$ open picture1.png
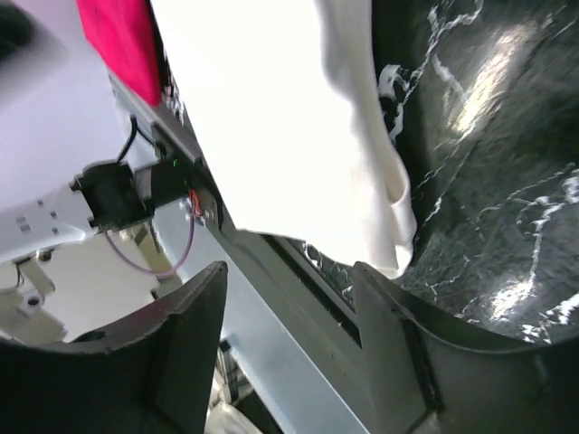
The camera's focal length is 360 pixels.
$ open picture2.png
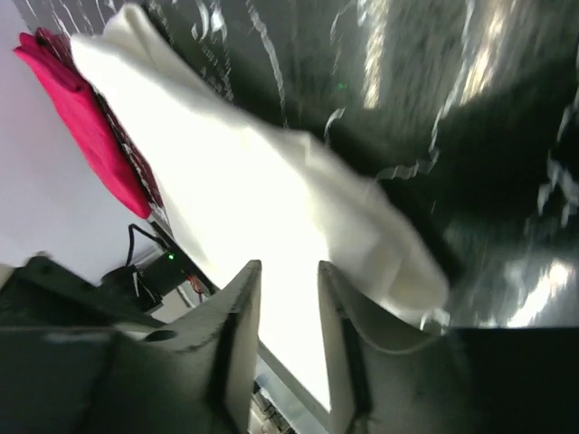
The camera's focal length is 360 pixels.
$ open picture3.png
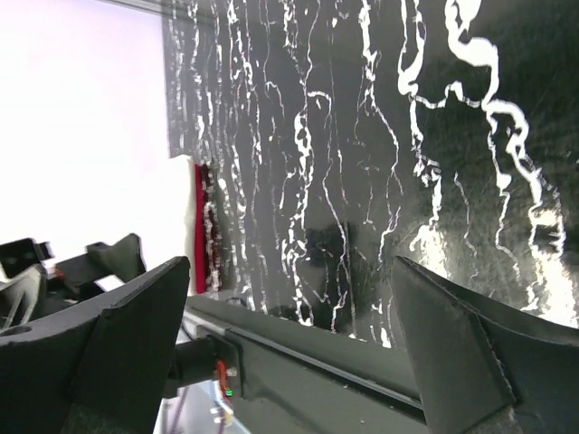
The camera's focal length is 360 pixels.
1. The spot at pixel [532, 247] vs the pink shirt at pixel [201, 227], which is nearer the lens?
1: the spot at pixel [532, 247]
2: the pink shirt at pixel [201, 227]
1: the spot at pixel [532, 247]
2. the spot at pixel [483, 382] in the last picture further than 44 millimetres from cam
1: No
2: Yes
2: Yes
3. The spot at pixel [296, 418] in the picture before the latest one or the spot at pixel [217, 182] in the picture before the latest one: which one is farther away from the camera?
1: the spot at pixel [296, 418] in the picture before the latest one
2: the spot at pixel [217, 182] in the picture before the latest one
1: the spot at pixel [296, 418] in the picture before the latest one
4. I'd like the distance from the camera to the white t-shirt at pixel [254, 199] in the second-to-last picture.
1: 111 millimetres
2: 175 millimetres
2: 175 millimetres
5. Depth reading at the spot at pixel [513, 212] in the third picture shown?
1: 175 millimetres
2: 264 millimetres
1: 175 millimetres
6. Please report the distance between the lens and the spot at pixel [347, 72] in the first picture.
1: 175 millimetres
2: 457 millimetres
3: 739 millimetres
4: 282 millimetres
1: 175 millimetres
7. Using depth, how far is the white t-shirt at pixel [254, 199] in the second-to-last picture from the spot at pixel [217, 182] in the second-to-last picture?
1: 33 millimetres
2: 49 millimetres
1: 33 millimetres
